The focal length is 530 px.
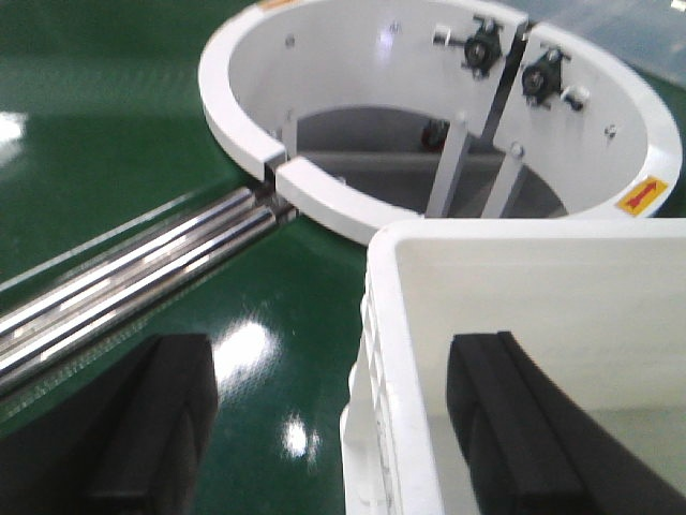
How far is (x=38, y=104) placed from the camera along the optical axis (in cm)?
70.7

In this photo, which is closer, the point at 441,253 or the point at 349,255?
the point at 441,253

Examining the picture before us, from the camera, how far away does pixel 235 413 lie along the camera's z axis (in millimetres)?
438

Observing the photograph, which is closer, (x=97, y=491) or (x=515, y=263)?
(x=97, y=491)

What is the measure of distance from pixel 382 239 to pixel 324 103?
79.9cm

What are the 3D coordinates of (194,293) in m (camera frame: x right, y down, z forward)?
(-0.131, 0.057, 0.517)

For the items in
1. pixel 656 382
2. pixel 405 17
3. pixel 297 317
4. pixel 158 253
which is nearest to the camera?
pixel 656 382

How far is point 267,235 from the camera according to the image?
22.95 inches

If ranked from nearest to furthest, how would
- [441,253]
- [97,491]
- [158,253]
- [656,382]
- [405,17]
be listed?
[97,491] → [441,253] → [656,382] → [158,253] → [405,17]

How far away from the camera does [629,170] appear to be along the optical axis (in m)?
0.684

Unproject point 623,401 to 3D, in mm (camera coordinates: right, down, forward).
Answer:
(230, 130, 415)

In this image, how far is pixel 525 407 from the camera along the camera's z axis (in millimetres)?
88

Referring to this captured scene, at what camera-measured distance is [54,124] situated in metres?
0.679

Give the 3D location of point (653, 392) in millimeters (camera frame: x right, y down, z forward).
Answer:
(247, 120, 404)

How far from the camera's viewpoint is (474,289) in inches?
12.00

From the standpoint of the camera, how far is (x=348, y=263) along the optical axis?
551mm

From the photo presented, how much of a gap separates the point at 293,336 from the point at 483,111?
68.1 cm

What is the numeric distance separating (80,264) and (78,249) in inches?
0.84

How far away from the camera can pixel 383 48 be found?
98.7 cm

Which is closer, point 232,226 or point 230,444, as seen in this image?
point 230,444

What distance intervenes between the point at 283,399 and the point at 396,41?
744 mm

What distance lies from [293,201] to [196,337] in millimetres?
478

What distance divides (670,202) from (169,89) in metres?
0.665
